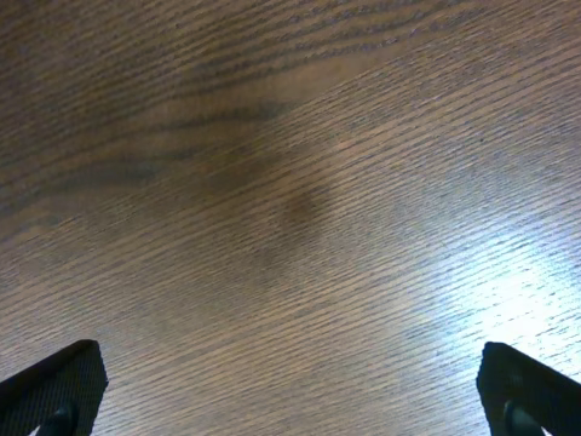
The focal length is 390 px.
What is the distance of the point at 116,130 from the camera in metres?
0.146

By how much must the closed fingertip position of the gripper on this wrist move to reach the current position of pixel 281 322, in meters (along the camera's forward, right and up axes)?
(0.064, -0.003, -0.008)

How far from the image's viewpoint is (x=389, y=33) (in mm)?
137

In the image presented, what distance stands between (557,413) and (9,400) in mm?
94

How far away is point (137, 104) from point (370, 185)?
0.092 m

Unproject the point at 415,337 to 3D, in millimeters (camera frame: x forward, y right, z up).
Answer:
(158, 50, -48)

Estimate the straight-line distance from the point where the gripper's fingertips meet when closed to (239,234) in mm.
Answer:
67

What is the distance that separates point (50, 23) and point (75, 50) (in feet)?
0.041

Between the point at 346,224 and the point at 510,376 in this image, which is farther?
the point at 346,224

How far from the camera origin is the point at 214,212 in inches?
5.94

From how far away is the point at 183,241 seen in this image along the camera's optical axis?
0.503 ft

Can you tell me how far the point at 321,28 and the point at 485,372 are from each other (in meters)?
0.118

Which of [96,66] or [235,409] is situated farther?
[235,409]

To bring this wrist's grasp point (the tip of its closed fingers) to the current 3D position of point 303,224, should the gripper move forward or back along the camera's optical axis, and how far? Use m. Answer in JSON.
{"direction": "forward", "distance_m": 0.056}

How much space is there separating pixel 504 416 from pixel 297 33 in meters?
0.128

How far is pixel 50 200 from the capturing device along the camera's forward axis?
0.152 m

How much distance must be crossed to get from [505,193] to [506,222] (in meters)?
0.011

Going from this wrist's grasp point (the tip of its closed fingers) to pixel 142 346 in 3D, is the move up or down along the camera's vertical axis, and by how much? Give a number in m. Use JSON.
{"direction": "down", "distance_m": 0.019}

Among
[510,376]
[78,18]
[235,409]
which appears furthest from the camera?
[235,409]

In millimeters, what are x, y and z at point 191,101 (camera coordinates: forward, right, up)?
(143, -36, 43)

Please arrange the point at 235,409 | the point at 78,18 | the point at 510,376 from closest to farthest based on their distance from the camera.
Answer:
the point at 510,376 < the point at 78,18 < the point at 235,409

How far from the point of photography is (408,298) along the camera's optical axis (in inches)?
6.11

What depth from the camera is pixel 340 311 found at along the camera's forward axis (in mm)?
157

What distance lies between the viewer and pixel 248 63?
0.140m

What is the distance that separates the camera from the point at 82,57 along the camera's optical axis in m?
0.141

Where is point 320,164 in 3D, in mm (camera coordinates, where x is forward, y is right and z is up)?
(146, 11, 20)

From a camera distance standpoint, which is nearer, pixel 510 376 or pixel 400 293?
pixel 510 376
